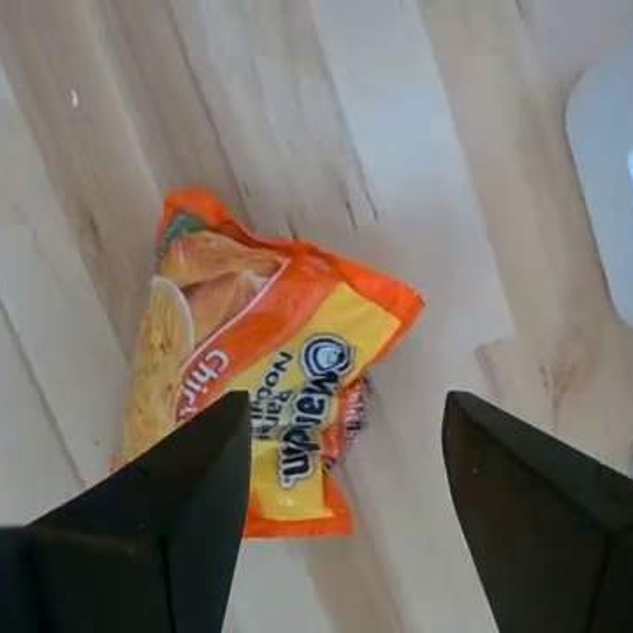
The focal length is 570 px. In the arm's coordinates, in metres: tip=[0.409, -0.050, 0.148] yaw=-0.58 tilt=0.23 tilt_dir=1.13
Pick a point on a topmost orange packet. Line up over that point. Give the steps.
Topmost orange packet: at (273, 319)
Where the gripper would land: (333, 331)
Offset right in the picture ~ -0.024 m
Offset up in the picture ~ 0.005 m
Picture right, in the arm's axes = (cos(yaw), sin(yaw)) = (cos(-0.58), sin(-0.58)) = (0.836, -0.548)
Picture up, in the arm's axes = (-sin(yaw), cos(yaw)) = (0.548, 0.836)
Move = offset right * picture right + offset up * picture up = -0.024 * (0.836, -0.548) + 0.005 * (0.548, 0.836) = (-0.017, 0.017) m
Goal = tip + move = (0.409, -0.050) + (-0.017, 0.017) = (0.392, -0.033) m
Length of the move = sqrt((-0.017)**2 + 0.017**2) = 0.024 m
Lined up to begin with (within 0.02 m)? 0.024 >= 0.02, so no
